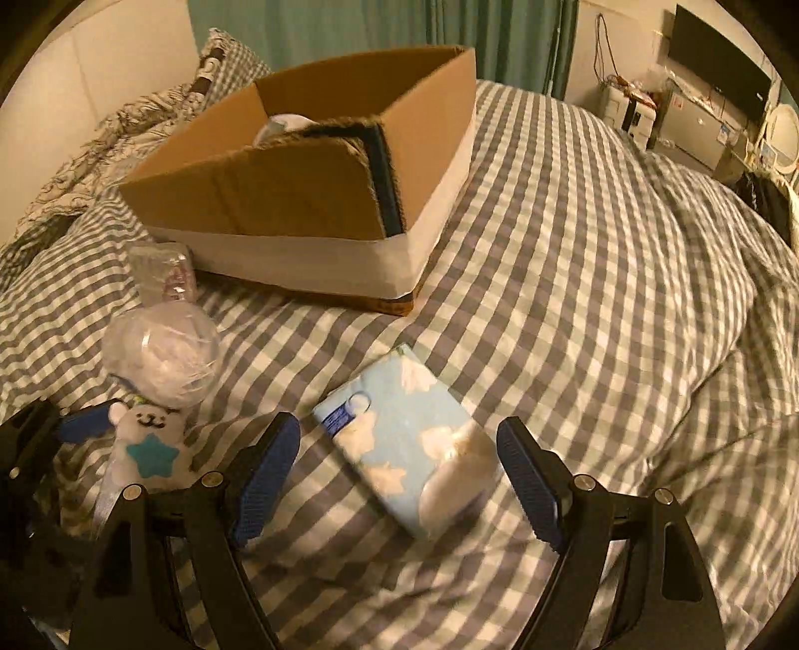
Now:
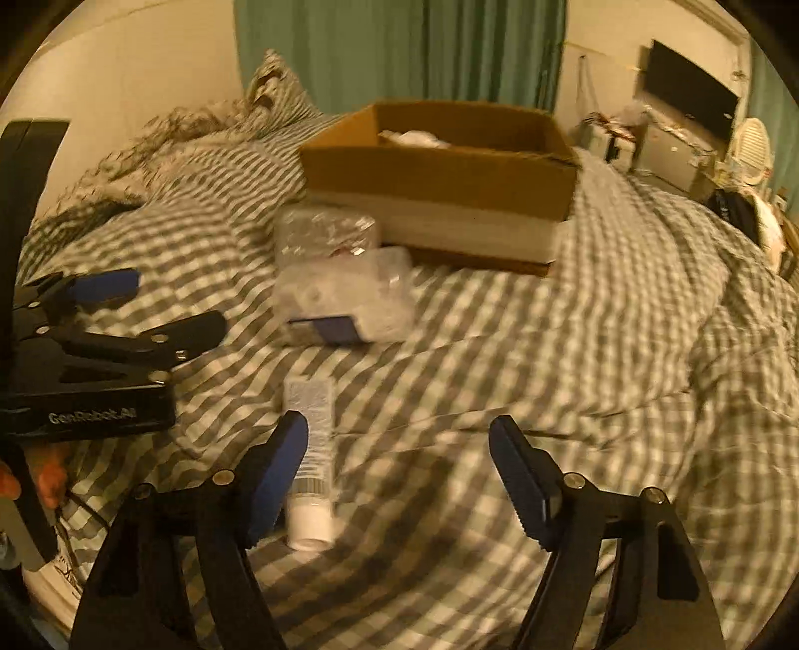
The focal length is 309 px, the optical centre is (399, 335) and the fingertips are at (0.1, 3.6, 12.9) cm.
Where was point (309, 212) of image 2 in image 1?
[144, 249]
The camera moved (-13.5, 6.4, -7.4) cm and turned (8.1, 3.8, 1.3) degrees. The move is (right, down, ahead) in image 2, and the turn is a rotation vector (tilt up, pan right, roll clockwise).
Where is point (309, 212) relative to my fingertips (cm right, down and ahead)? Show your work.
Same point in image 1: (144, 249)
Lens distortion: too large to triangulate
Estimated depth ≈ 23.8 cm
Right of the camera ≈ -7.5 cm
Down from the camera ≈ -10.3 cm
From the fingertips = (right, down, depth) − fingertips = (-7.5, -10.3, 23.8) − (0.1, 3.6, 12.9) = (-7.6, -13.9, 10.9) cm
If I closed now, would that point be between the fingertips? no
